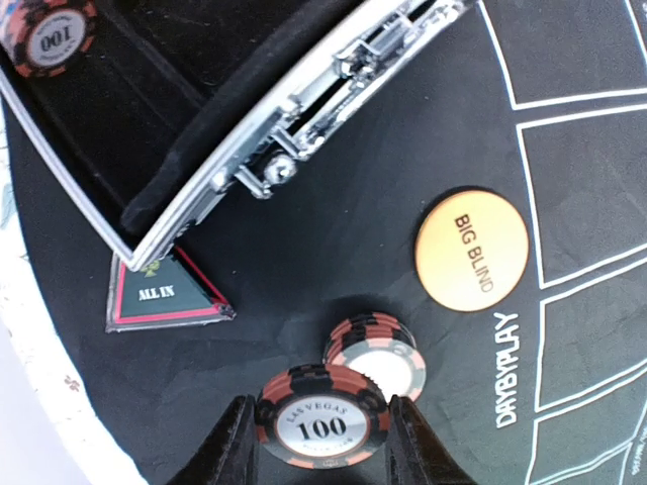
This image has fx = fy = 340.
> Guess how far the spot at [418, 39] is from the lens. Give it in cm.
Approx. 10.7 cm
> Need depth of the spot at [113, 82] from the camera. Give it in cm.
Approx. 10.5 cm
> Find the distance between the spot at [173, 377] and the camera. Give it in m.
Approx. 0.153 m
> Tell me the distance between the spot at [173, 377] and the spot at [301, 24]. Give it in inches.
Approx. 6.4 in
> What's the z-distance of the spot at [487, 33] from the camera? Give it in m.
Approx. 0.110 m
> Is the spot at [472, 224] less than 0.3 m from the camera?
Yes
